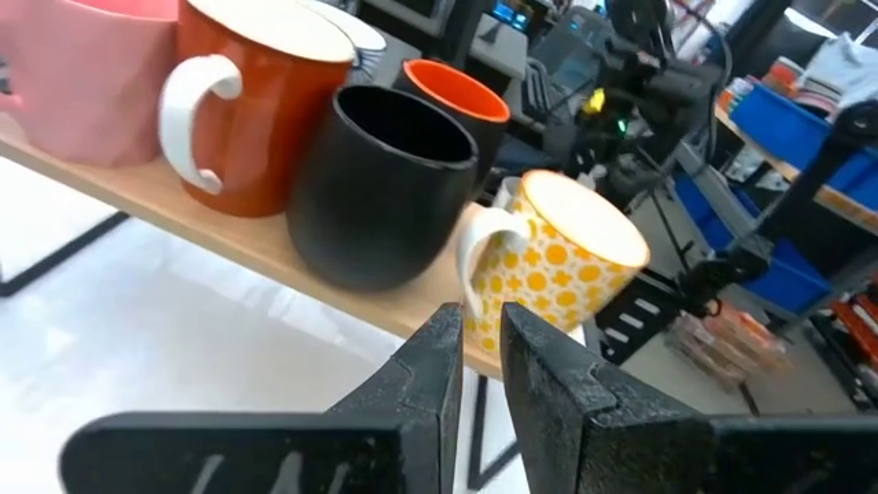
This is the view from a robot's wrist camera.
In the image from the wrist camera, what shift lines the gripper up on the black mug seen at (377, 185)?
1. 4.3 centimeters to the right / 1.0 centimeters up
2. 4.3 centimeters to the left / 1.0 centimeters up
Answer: 2.
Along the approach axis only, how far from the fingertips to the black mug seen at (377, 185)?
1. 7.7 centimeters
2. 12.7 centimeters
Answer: 2.
